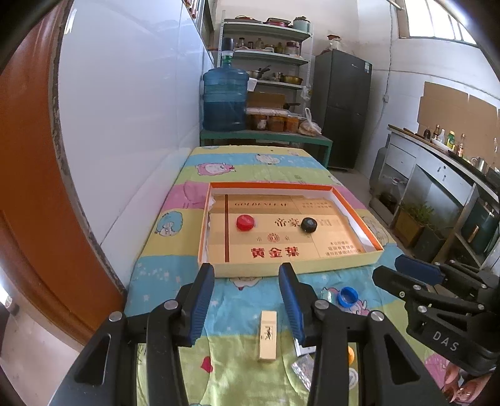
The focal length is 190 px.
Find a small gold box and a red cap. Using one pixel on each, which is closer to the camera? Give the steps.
Small gold box: pixel (268, 336), depth ≈ 17.6 cm
Red cap: pixel (244, 222), depth ≈ 32.5 cm
Compare the depths: 17.6 < 32.5
Closer to the camera: small gold box
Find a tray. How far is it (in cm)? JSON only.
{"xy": [323, 264], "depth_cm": 25.5}
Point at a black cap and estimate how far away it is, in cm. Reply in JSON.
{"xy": [308, 225], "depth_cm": 33.4}
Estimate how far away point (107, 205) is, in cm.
19.4
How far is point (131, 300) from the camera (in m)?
0.20
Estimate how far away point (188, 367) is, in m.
0.15
